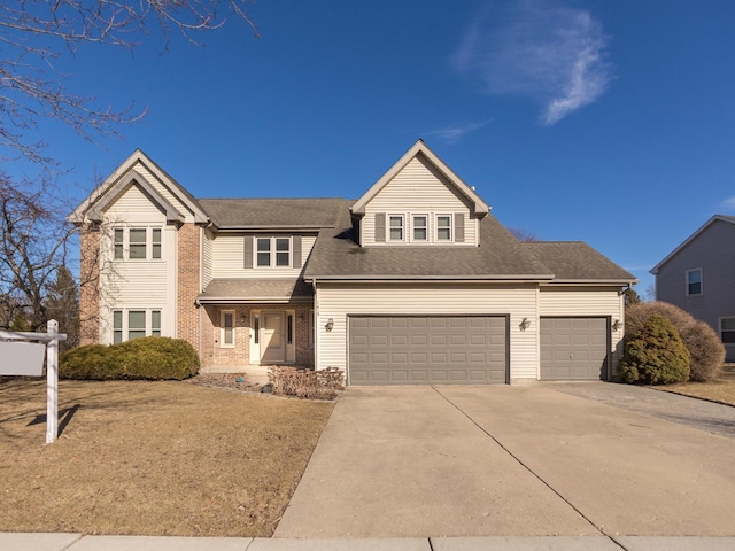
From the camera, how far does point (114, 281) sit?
16641 mm

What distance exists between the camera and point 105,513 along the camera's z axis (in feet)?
15.1

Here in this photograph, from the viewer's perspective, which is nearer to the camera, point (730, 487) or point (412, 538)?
point (412, 538)

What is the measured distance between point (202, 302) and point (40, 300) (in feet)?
17.1

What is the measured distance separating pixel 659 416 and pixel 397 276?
7.77 metres

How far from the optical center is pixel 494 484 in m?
5.51

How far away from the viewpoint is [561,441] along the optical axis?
760 cm

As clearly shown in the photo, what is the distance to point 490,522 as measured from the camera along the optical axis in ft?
14.7

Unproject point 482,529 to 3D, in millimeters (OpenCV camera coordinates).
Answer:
(1121, 2471, 4344)

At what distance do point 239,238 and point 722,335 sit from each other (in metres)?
26.2

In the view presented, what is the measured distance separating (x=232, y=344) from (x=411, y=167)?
9923 mm

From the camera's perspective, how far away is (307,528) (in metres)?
4.35

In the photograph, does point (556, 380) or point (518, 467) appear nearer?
point (518, 467)

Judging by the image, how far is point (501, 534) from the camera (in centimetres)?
425

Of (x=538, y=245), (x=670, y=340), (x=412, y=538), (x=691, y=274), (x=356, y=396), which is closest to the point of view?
(x=412, y=538)

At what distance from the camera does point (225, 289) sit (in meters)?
17.5

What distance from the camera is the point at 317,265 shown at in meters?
15.0

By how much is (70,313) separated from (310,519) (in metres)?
16.2

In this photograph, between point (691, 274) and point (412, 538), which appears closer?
point (412, 538)

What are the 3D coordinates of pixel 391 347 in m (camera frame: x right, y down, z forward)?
(0.77, 2.35, 14.66)

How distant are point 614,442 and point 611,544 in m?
4.02

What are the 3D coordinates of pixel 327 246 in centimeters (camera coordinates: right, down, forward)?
(-149, -110, 1684)

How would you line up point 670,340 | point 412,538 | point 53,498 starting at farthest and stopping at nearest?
point 670,340 > point 53,498 > point 412,538
